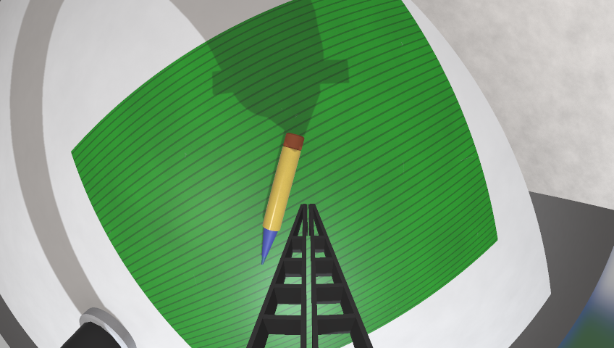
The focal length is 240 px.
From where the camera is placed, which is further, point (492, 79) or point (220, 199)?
point (492, 79)

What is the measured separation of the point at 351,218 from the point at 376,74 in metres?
0.131

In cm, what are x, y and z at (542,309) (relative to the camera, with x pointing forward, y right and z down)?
(114.6, 208.9, 120.3)

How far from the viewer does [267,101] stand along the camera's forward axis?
7.56 inches

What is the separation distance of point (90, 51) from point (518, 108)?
783 millimetres

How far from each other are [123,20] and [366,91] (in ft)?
0.872

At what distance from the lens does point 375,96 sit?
200 mm

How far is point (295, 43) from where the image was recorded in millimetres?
189

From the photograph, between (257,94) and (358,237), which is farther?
(358,237)

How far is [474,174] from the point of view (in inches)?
8.59

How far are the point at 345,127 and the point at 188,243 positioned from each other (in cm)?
17.5

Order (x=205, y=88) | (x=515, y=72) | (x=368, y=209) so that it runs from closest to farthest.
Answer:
(x=205, y=88), (x=368, y=209), (x=515, y=72)

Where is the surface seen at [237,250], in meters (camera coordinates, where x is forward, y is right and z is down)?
(0.202, -0.062, 0.068)

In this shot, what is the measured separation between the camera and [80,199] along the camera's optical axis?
181 millimetres

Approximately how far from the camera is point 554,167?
386 millimetres

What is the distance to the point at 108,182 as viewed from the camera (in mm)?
183

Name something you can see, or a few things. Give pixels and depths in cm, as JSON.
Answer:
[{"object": "marker", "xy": [281, 190], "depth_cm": 18.5}]

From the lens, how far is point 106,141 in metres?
0.179
